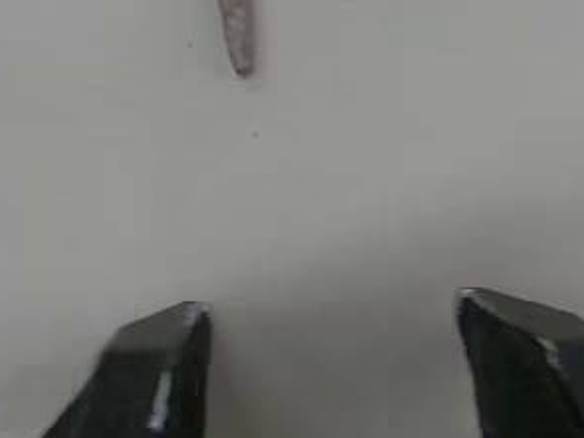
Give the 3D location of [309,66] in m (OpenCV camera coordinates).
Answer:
(0.002, -0.020, 0.102)

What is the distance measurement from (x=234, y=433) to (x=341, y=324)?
0.02 metres

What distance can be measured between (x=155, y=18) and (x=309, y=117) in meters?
0.02

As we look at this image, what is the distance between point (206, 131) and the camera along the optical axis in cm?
10.1

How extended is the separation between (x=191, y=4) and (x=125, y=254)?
0.03 m

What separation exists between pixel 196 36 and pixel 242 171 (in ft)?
0.06

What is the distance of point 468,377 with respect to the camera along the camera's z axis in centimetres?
10.1

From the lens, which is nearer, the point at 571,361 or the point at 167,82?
the point at 571,361

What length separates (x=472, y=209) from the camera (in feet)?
0.34

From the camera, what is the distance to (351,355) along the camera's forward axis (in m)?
0.10

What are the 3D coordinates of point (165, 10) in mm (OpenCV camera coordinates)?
(-16, -26, 100)

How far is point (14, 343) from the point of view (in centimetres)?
9.8

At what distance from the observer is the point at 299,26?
0.10 m

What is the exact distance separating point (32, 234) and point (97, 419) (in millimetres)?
38

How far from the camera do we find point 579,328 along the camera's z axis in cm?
7.9

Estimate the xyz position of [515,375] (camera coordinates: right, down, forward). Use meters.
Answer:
(0.023, 0.016, 0.080)

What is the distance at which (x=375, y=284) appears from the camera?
0.334 ft

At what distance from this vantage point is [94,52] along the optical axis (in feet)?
0.33

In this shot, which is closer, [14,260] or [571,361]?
[571,361]

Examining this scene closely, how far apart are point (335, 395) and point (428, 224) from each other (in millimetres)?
25
